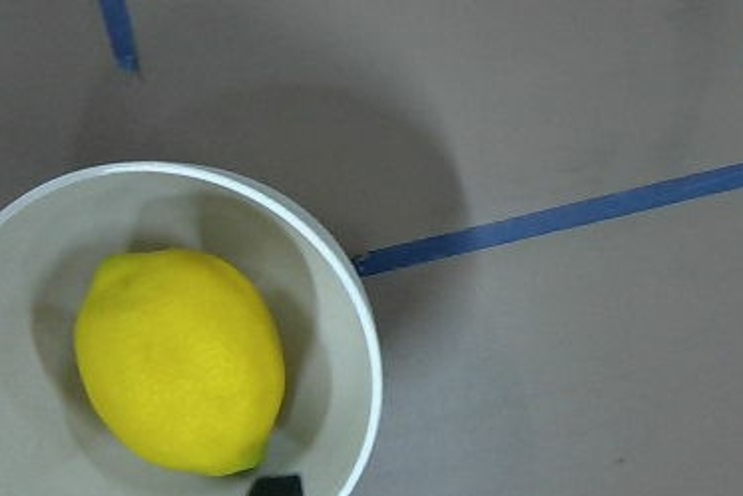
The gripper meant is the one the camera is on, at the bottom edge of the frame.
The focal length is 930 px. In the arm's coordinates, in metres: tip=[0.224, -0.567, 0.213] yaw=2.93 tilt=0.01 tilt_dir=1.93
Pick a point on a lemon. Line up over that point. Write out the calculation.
Lemon: pixel (178, 349)
Spot straight below the gripper: (541, 241)
Error right in the image ≈ -0.129 m
Error up in the image ≈ -0.025 m
Image right, in the arm's axes = (cos(yaw), sin(yaw)) = (cos(2.93), sin(2.93)) = (-0.978, 0.210)
Image up, in the arm's axes = (-sin(yaw), cos(yaw)) = (-0.210, -0.978)
Move = error right × image right + error up × image up = -0.129 × (-0.978, 0.210) + (-0.025) × (-0.210, -0.978) = (0.131, -0.003) m
New position = tip + move = (0.224, -0.567) + (0.131, -0.003) = (0.355, -0.570) m
Distance to move = √(0.131² + (-0.003)²) = 0.131 m
Lined up before the move (within 0.02 m)? 0.131 ≥ 0.02, so no
